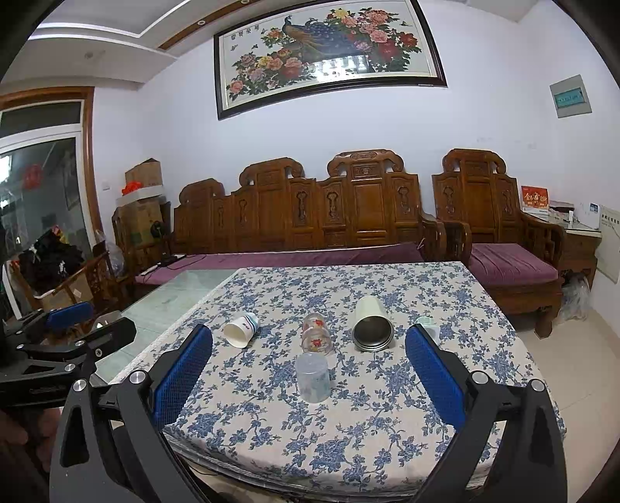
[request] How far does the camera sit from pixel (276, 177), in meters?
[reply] 1.676 m
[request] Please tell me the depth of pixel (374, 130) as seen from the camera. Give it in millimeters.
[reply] 1415 mm
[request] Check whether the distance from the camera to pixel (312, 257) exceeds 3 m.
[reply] nope
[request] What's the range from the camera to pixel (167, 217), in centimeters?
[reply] 208.2 cm
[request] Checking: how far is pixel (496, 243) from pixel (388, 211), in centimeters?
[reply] 81.9 cm
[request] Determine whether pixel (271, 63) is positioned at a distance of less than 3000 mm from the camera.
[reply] yep
